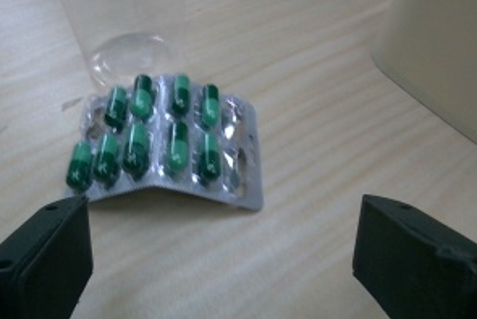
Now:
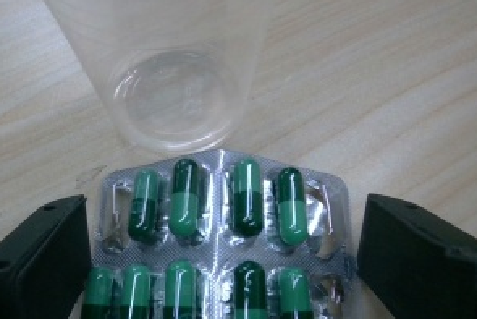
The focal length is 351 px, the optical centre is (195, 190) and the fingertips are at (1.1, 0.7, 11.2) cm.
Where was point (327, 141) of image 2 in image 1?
[237, 82]
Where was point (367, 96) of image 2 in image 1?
[267, 56]
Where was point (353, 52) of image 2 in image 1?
[260, 32]
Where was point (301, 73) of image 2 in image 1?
[223, 44]
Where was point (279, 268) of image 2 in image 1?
[199, 129]
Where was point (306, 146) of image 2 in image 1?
[223, 84]
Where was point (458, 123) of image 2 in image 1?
[326, 71]
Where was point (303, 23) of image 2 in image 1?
[227, 15]
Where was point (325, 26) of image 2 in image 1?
[242, 17]
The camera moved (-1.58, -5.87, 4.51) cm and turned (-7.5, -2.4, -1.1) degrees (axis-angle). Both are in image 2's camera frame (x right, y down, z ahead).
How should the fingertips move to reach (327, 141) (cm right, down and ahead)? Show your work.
In image 1: (237, 82)
Lens distortion: small
Corrected for the turn = (237, 82) rotated by (7.5, 2.4, 1.1) degrees = (257, 29)
Shift in y = 29 - 141 = -112 px
Pixels from centre = 29 - 190 = -161 px
Depth = (focal length * move down - pixels from centre * move ahead) / shift = (351 * (-5.87) - (-161) * 4.51) / (-112) = (-2060.37 - (-726.11)) / (-112) = -1334.26 / (-112) = 11.9 cm
Right of the camera = (x - centre x) * depth / focal length = (327 - 195) * 11.9 / 351 = 4.5 cm
Down from the camera = (y - centre y) * depth / focal length = (141 - 190) * 11.9 / 351 = -1.7 cm
From the fingertips = (right, down, depth) - fingertips = (4.5, -1.7, 11.9) - (1.1, 0.7, 11.2) = (3.4, -2.4, 0.7) cm
Would closing now pinch that exact spot? no
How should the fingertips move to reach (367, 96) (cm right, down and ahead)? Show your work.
In image 1: (267, 56)
Lens distortion: small
Corrected for the turn = (267, 56) rotated by (7.5, 2.4, 1.1) degrees = (291, 0)
Shift in y = 0 - 96 = -96 px
Pixels from centre = 0 - 190 = -190 px
Depth = (focal length * move down - pixels from centre * move ahead) / shift = (351 * (-5.87) - (-190) * 4.51) / (-96) = (-2060.37 - (-856.9)) / (-96) = -1203.47 / (-96) = 12.5 cm
Right of the camera = (x - centre x) * depth / focal length = (367 - 195) * 12.5 / 351 = 6.1 cm
Down from the camera = (y - centre y) * depth / focal length = (96 - 190) * 12.5 / 351 = -3.3 cm
From the fingertips = (right, down, depth) - fingertips = (6.1, -3.3, 12.5) - (1.1, 0.7, 11.2) = (5.0, -4.0, 1.3) cm
Would closing now pinch that exact spot? no
